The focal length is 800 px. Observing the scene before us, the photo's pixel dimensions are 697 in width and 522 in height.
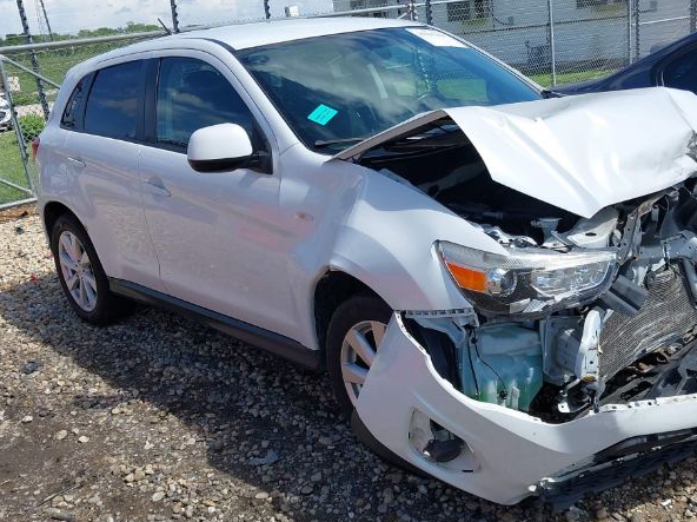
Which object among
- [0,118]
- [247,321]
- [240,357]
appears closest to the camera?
[247,321]

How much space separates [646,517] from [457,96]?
2.24 metres

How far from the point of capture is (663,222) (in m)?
3.30

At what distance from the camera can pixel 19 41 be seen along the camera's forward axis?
14751 millimetres

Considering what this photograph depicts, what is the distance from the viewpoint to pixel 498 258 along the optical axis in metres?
2.69

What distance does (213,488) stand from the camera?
349 centimetres

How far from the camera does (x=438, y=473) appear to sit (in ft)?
9.42

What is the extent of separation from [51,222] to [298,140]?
286cm

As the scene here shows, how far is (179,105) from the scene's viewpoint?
14.2 feet

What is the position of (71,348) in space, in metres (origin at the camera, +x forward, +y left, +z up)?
(5.34, 1.83, -0.58)

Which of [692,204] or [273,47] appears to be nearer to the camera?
[692,204]

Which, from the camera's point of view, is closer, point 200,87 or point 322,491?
point 322,491

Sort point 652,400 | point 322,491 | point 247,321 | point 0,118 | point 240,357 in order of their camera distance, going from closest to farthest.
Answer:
point 652,400
point 322,491
point 247,321
point 240,357
point 0,118

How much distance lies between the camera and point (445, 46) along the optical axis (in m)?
4.56

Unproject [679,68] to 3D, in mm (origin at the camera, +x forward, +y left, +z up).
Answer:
(4926, -2063, 1194)

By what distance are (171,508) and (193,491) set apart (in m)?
0.13

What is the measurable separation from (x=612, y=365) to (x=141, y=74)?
3116 mm

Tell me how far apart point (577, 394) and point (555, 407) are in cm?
16

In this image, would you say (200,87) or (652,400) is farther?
(200,87)

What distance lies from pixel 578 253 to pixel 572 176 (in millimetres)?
280

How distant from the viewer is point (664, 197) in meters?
3.26

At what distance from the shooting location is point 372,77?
4.01m

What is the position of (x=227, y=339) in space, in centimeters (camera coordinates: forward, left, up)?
(504, 76, -50)
